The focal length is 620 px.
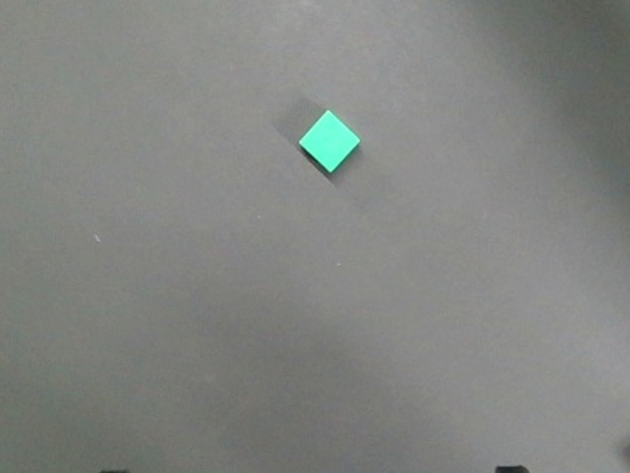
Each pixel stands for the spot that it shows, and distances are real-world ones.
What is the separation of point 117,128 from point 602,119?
1.349 feet

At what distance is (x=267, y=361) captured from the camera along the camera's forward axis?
567 mm

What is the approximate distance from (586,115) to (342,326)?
28.0 cm

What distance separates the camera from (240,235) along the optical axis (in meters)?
0.55

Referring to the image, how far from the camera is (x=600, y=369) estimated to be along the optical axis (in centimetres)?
56.0

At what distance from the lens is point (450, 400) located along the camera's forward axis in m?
0.57

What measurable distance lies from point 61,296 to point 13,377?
9.2 centimetres

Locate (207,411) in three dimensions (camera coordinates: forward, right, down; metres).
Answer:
(0.576, -0.100, 0.164)

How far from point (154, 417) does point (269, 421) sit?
107 mm

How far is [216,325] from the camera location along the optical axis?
562 millimetres

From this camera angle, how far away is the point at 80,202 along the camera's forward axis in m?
0.55

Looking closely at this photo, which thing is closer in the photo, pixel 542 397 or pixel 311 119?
pixel 311 119

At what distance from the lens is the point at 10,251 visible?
555 millimetres

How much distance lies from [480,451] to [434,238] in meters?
0.21

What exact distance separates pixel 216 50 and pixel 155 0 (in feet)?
0.20

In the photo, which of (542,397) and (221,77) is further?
(542,397)

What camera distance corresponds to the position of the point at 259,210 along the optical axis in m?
0.54

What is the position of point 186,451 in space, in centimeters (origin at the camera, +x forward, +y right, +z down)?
(58.3, -12.2, 20.4)

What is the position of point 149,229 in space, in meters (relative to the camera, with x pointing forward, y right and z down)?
(0.549, -0.143, -0.006)

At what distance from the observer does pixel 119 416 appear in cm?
57.9
